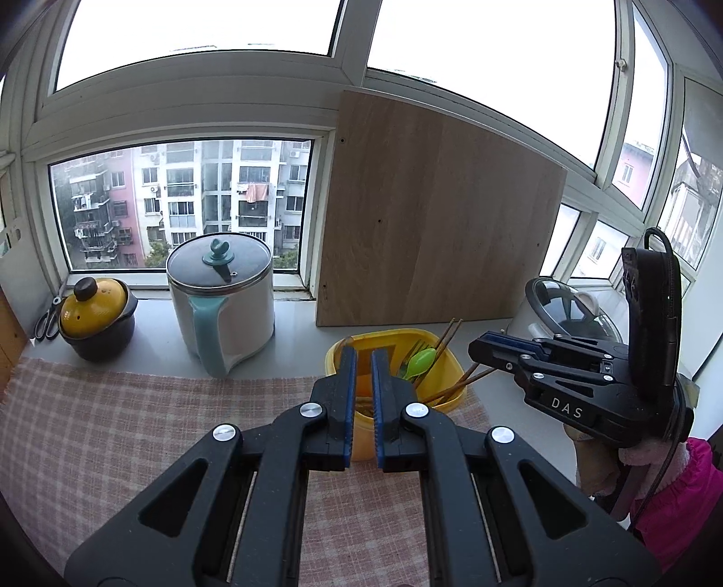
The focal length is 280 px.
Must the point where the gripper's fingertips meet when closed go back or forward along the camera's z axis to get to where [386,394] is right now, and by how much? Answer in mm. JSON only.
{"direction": "back", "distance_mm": 41}

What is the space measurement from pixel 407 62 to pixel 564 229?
0.757 metres

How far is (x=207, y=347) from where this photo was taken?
30.2cm

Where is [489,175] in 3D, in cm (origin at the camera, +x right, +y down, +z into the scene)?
(24.1, -20.9, 46.0)

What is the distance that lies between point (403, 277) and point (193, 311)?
359 millimetres

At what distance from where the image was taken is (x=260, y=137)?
413mm

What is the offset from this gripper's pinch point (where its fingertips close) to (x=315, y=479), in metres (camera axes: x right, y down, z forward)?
(-0.057, 0.204, 0.148)

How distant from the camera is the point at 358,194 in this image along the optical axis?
0.422m

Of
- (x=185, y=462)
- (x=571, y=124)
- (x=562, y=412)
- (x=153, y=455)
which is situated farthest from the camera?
(x=571, y=124)

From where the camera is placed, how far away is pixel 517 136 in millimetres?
517

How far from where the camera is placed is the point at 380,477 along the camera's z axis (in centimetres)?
29.3

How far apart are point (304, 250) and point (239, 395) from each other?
31.5cm

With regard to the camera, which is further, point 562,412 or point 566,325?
point 566,325

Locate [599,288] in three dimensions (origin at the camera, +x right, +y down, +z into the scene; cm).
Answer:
(120.2, 1.5, 103.3)

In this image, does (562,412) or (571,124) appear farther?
(571,124)

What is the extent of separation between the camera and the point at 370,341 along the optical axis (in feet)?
1.060

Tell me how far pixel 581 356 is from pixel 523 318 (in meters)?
0.357

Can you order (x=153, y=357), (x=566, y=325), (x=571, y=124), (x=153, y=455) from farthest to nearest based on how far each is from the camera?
(x=571, y=124) → (x=566, y=325) → (x=153, y=357) → (x=153, y=455)

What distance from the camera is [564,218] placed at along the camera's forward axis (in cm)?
74.4

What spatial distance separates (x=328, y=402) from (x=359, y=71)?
46.2cm

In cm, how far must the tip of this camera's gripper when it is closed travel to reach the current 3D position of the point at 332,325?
39.7

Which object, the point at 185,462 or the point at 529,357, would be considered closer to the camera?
the point at 185,462

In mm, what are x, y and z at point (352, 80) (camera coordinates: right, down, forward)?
(-16, -325, 355)

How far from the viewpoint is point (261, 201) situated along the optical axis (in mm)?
502

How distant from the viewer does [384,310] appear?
1.758 feet

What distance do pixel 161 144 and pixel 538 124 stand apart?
2.854 feet

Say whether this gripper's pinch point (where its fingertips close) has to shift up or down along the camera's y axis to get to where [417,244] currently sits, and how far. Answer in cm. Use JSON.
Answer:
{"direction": "up", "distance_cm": 10.7}
